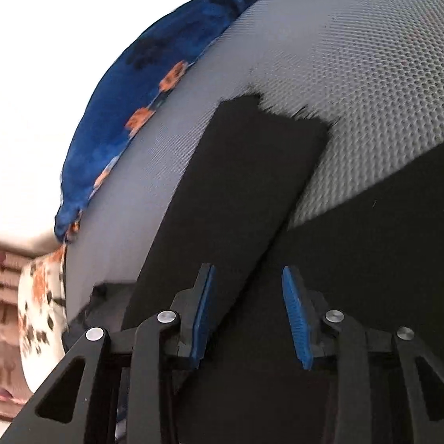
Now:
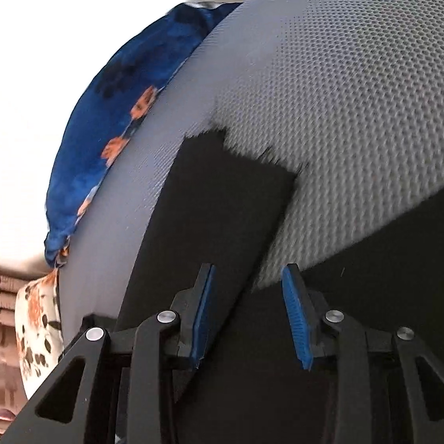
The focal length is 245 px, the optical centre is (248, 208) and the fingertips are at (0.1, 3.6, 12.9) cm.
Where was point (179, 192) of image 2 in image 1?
[209, 156]
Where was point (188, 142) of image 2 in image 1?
[223, 106]
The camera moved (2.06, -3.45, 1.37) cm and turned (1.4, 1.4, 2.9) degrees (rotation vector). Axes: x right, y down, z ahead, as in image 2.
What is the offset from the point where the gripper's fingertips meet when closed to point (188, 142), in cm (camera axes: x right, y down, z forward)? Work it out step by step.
Match in image 1: (223, 106)
Lens distortion: too large to triangulate
Estimated depth ≈ 21.8 cm
Right of the camera ≈ -5.6 cm
Down from the camera ≈ -6.1 cm
From the fingertips = (right, down, depth) − fingertips = (-5.6, -6.1, 21.8) − (0.1, 3.6, 12.9) = (-5.7, -9.7, 8.9) cm
Would the fingertips close on that exact spot? no
